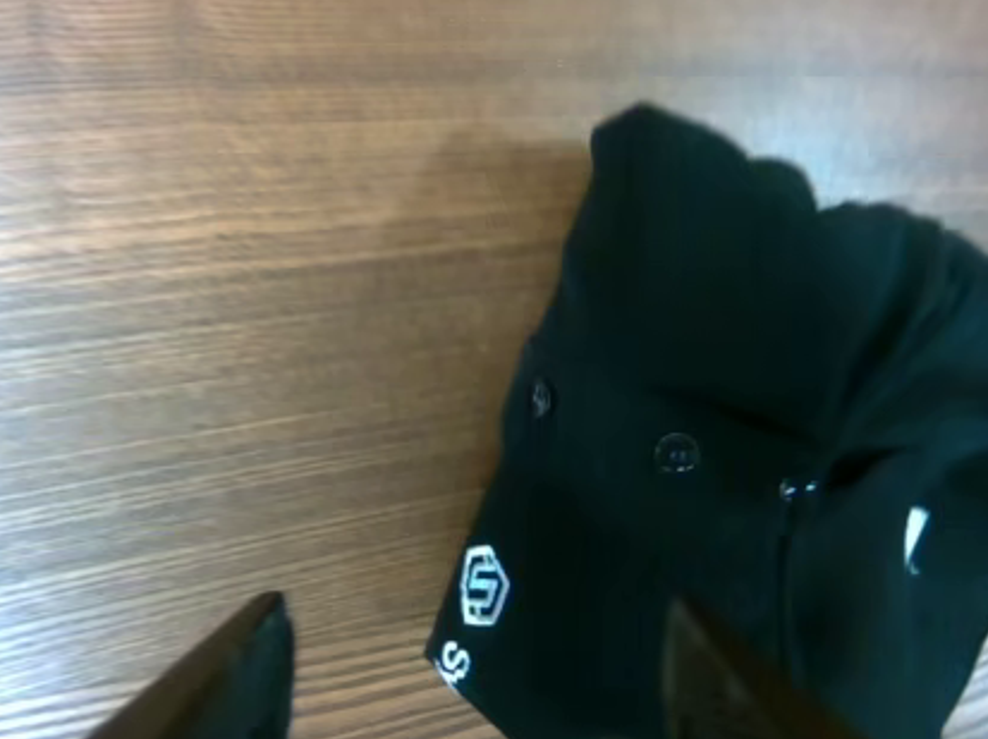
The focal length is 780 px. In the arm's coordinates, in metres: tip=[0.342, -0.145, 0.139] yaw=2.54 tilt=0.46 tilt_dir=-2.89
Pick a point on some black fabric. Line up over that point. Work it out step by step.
Black fabric: at (871, 374)
Spot straight below the gripper: (332, 408)
Offset right in the picture: about 0.135 m
Offset up in the picture: about 0.017 m
Picture right, in the arm's axes = (cos(yaw), sin(yaw)) = (cos(2.54), sin(2.54)) = (-0.824, 0.566)
Picture up, in the arm's axes = (-sin(yaw), cos(yaw)) = (-0.566, -0.824)
Move = offset right * picture right + offset up * picture up = 0.135 * (-0.824, 0.566) + 0.017 * (-0.566, -0.824) = (-0.121, 0.062) m
Target = tip + move = (0.342, -0.145) + (-0.121, 0.062) = (0.221, -0.083) m
Distance to move = sqrt((-0.121)^2 + 0.062^2) = 0.136 m
Already lined up (within 0.02 m)? 0.136 >= 0.02, so no
